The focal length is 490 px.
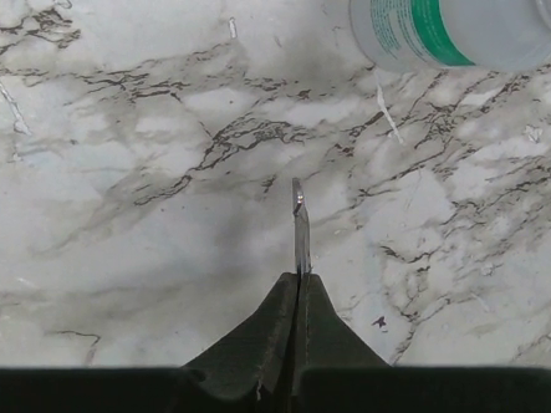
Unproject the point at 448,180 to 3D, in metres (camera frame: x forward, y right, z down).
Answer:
(0.213, 0.078, -0.011)

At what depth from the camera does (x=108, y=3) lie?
0.526 ft

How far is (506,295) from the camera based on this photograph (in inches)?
9.41

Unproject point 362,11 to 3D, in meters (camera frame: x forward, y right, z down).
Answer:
(0.175, 0.031, -0.070)

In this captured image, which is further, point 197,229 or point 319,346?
point 197,229

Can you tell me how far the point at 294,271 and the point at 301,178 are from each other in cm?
3.9

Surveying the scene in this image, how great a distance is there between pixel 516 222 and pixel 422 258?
5.6 centimetres

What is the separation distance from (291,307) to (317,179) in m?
0.089

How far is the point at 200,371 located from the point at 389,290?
15.4 centimetres

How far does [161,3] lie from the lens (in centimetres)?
16.5

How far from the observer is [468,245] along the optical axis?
224 mm

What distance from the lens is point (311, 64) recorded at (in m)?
0.184

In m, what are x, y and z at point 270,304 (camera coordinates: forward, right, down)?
(0.115, -0.001, 0.023)

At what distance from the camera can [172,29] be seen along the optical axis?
167mm

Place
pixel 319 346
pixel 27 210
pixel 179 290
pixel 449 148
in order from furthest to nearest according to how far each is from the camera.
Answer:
pixel 449 148 > pixel 179 290 > pixel 27 210 > pixel 319 346

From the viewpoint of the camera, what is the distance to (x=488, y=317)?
0.238 m

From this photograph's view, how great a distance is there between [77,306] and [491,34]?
159mm

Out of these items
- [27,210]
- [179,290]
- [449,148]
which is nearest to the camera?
[27,210]

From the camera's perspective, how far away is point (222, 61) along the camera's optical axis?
0.571 feet

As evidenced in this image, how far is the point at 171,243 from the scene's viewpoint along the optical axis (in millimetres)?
182

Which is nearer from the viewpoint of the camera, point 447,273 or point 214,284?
point 214,284

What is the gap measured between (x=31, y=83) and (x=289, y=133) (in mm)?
86
